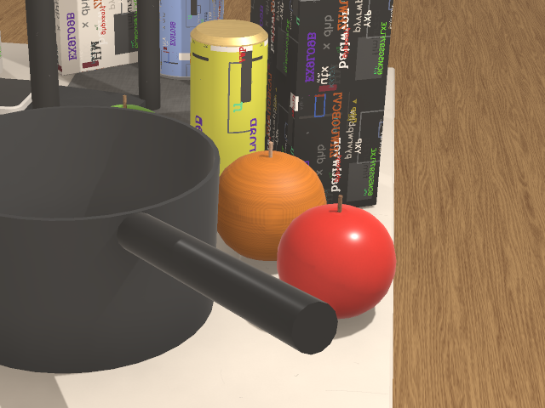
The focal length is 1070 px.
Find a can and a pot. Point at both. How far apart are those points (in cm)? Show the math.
Can: pixel (229, 86), depth ~ 71.3 cm
Pot: pixel (94, 264), depth ~ 55.7 cm
Offset in the image plane ~ 12.8 cm
Depth offset = 71.3 - 55.7 = 15.6 cm
Distance = sqrt(offset in the image plane**2 + depth offset**2) = sqrt(12.8**2 + 15.6**2) = 20.2 cm
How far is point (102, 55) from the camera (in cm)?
105.1
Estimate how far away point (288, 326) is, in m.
0.42
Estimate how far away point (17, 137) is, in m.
0.68
